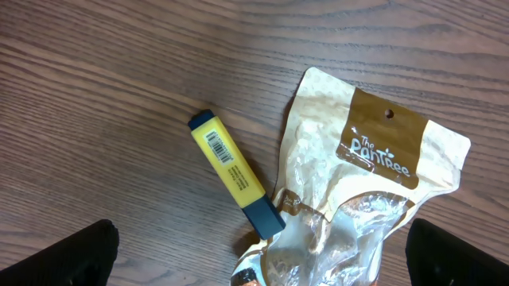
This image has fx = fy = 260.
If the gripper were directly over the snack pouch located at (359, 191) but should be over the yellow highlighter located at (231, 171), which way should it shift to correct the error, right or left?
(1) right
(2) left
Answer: 2
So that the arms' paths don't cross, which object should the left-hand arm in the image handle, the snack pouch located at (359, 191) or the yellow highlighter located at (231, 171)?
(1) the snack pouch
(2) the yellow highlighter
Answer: 2
